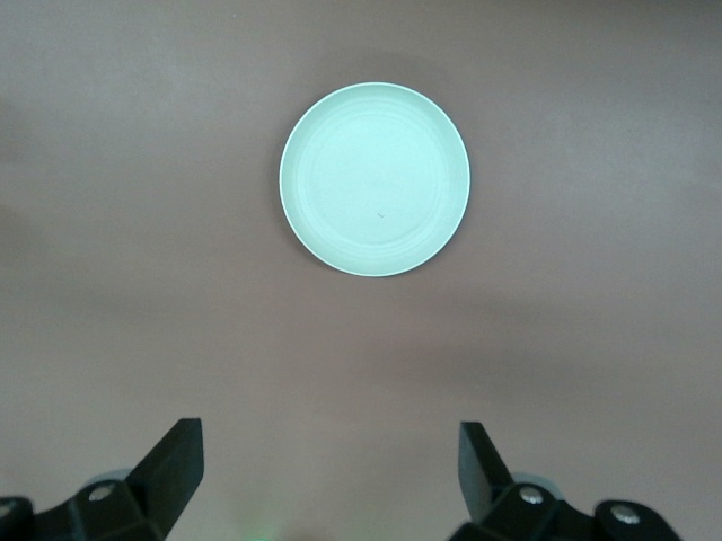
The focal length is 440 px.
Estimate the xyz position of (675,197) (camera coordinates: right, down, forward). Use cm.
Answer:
(40.5, -9.7, 56.3)

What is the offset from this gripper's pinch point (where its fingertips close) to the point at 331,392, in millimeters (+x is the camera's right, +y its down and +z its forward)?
(-34, 107, 439)

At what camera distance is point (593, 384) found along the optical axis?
614 millimetres

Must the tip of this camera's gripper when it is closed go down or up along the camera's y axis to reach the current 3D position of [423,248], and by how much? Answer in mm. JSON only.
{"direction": "up", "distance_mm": 90}

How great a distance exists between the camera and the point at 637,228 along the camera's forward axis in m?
0.570

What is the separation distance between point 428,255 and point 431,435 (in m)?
0.267

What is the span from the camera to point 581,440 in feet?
2.074

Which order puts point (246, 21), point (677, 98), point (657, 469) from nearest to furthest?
point (246, 21)
point (677, 98)
point (657, 469)

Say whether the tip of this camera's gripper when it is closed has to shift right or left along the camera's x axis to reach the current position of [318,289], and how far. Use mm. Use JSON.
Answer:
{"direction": "left", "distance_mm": 48}

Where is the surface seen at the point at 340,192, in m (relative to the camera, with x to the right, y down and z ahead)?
(-0.029, -0.098, 0.537)

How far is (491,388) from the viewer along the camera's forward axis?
610 mm

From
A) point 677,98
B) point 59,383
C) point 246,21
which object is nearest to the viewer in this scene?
point 246,21

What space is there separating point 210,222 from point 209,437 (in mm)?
304

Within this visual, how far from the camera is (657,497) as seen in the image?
2.156ft

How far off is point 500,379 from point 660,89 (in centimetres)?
42.0

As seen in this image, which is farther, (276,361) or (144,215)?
(276,361)

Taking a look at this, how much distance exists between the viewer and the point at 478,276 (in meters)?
0.574

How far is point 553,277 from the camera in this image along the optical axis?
579 millimetres

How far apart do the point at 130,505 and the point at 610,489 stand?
745 mm

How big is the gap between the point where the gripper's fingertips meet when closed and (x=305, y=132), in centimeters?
41.6

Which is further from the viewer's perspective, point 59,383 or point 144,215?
point 59,383

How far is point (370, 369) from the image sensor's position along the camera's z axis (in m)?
0.597

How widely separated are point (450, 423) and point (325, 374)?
0.632 ft

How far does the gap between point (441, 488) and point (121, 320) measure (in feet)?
1.672

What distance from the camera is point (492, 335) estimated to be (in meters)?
0.593

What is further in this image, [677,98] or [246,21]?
[677,98]

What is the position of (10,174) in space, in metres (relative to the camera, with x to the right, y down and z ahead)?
(-0.426, -0.119, 0.522)
